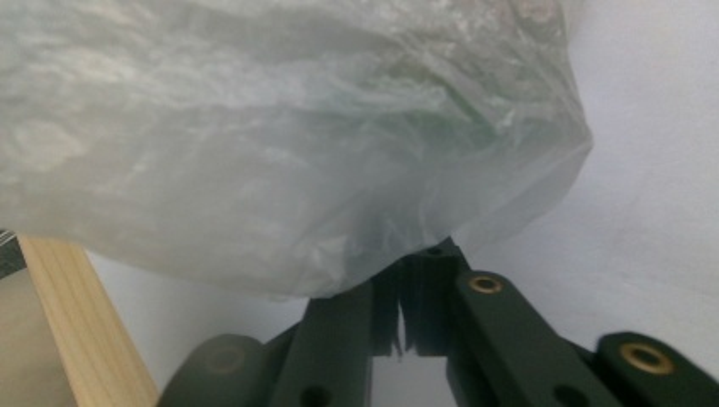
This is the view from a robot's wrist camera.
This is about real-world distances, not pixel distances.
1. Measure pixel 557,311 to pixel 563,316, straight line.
0.3 centimetres.
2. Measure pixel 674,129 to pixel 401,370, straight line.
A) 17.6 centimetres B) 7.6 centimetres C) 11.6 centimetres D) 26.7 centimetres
A) 17.6 centimetres
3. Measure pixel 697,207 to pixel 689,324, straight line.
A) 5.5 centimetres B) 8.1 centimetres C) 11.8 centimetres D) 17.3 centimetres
A) 5.5 centimetres
